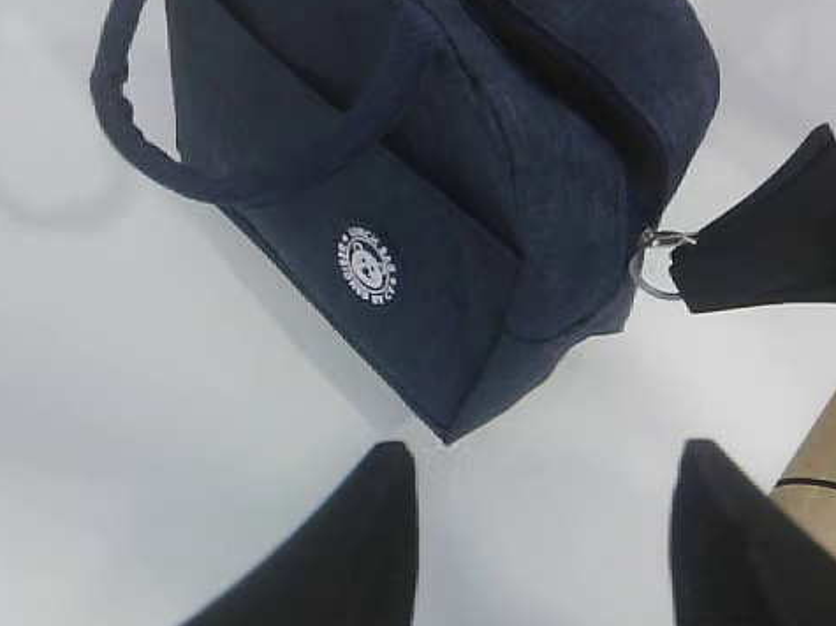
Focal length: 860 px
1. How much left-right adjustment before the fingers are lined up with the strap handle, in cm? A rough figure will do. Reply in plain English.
Probably 3 centimetres to the left.
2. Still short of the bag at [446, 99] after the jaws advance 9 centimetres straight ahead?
yes
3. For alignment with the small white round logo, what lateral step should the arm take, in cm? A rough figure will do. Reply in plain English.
Should be 6 centimetres to the left.
